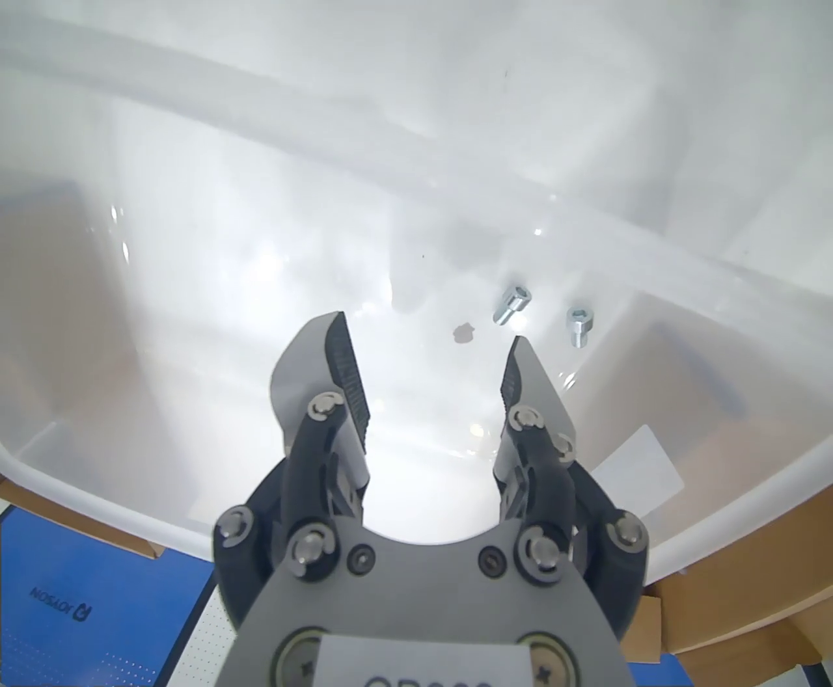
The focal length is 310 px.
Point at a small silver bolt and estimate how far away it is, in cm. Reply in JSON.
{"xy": [580, 318], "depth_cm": 15.5}
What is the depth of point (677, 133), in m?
0.113
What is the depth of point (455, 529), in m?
0.295
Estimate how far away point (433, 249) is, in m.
0.148
